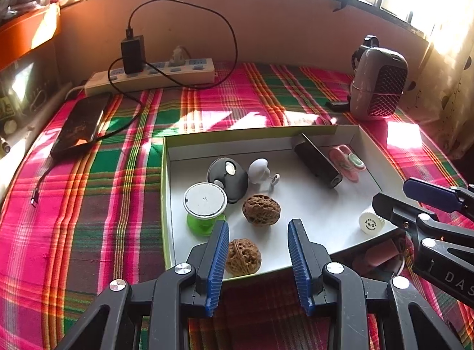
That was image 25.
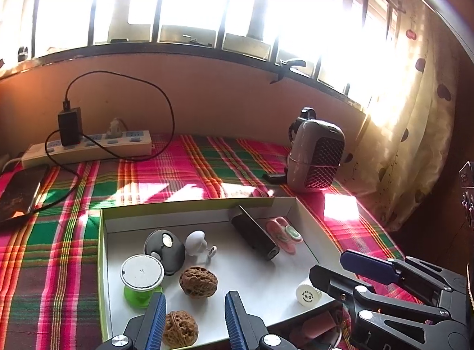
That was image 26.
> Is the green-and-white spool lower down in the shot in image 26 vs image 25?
yes
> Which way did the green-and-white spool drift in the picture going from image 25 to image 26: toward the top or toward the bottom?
toward the bottom
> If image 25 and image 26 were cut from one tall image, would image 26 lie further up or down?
up
